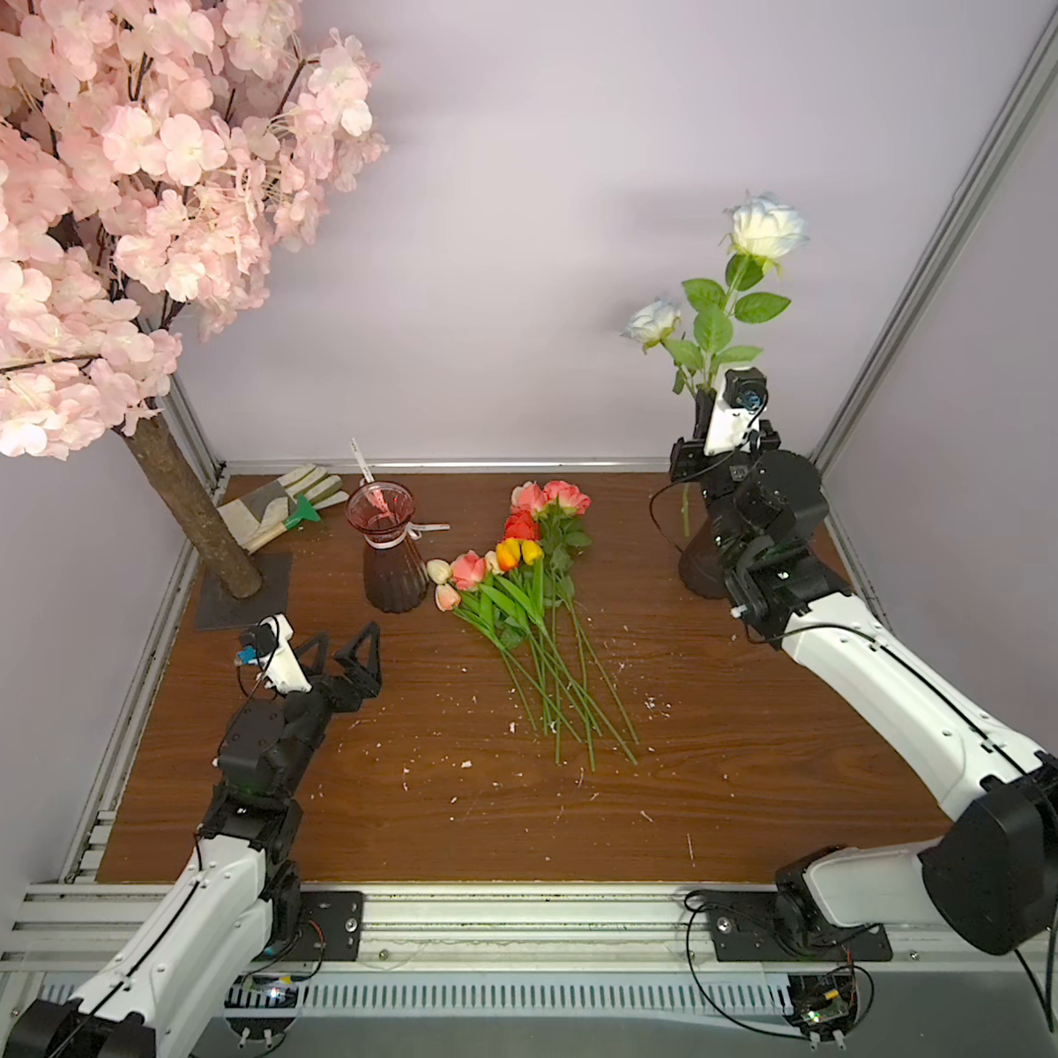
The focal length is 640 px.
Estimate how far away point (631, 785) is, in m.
0.856
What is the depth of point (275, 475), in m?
1.216
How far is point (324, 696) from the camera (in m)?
0.727
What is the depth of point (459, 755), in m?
0.883
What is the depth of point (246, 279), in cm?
53.3
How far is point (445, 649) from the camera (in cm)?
98.7
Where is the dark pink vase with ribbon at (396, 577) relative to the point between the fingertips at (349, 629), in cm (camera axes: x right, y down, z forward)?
3.9, -5.1, 15.5
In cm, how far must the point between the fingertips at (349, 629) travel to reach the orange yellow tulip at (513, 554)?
33.8
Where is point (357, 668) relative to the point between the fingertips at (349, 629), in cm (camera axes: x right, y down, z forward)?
2.7, 2.9, -9.1
